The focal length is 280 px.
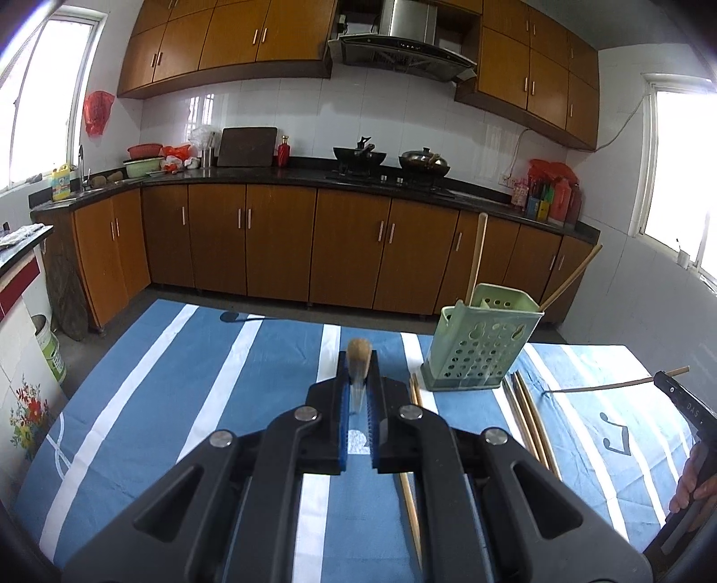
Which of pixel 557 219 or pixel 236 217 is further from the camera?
pixel 557 219

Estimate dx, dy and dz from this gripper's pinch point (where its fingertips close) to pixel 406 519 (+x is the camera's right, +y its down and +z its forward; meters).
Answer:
(0.048, 0.184, 0.066)

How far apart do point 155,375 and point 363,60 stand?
1.96 meters

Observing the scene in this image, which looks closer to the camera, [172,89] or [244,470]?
[244,470]

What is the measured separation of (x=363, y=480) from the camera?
0.766 ft

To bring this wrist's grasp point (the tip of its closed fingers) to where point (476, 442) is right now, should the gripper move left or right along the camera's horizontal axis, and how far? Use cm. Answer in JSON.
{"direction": "right", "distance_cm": 3.5}

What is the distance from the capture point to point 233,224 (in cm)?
139.0

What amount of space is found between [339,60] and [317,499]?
6.989 ft

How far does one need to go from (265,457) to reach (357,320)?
1587mm

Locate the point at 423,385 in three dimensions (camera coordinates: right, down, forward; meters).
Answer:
(0.095, 0.133, 0.373)

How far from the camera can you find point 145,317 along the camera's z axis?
39.0 centimetres

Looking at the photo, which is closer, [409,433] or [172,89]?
[409,433]

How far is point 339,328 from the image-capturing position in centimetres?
46.6

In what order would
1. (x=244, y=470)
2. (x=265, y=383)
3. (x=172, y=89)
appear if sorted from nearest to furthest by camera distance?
(x=244, y=470)
(x=265, y=383)
(x=172, y=89)

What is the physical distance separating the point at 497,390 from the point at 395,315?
1375 mm

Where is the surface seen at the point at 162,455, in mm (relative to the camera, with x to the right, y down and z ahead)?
(-209, 174, 200)

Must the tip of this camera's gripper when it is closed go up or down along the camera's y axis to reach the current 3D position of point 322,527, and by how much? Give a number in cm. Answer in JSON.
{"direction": "down", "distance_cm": 17.9}

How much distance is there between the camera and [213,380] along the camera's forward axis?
0.32 m

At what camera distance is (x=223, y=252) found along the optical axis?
1465 mm

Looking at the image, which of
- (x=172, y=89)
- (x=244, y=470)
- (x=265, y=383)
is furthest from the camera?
(x=172, y=89)

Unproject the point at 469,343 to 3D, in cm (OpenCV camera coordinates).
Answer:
(14.1, 6.4, 32.2)

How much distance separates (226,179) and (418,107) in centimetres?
136.8

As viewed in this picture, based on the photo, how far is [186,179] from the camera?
49.44 inches

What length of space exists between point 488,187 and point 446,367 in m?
1.97

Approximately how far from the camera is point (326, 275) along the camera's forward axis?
1553 millimetres

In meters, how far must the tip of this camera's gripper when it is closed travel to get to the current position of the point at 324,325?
0.34

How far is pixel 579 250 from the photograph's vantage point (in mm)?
1469
